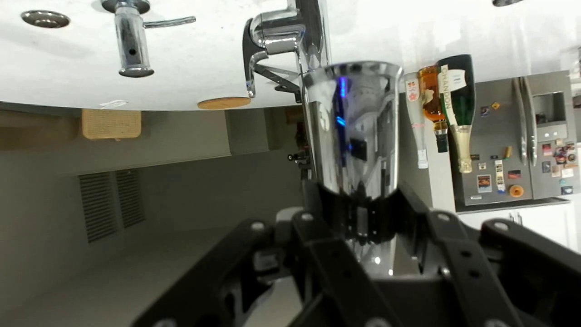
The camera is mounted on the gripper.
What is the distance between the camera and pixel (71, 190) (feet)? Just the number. 18.3
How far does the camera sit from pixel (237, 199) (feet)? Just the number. 23.3
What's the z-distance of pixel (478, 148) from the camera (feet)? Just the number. 12.5
